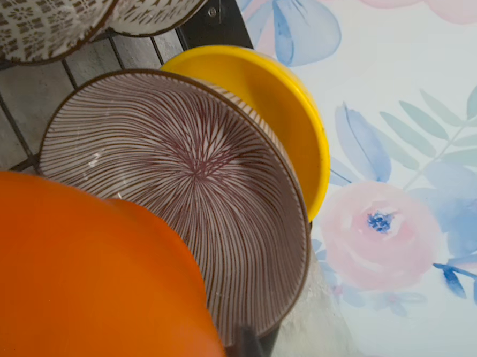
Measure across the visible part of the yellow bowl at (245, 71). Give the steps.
True size ~ 8.3 cm
Edge pixels: (203, 46), (328, 172)
Apparent size = sqrt((328 - 203)**2 + (172 - 46)**2) = 177 px
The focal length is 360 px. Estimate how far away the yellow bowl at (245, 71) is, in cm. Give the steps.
Distance = focal length * true size / apparent size = 360 * 8.3 / 177 = 16.9 cm
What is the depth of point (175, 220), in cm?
18.7
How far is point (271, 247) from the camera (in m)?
0.151
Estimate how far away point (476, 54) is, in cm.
28.6
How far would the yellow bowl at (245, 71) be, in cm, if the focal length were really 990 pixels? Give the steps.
Distance = focal length * true size / apparent size = 990 * 8.3 / 177 = 46.4 cm
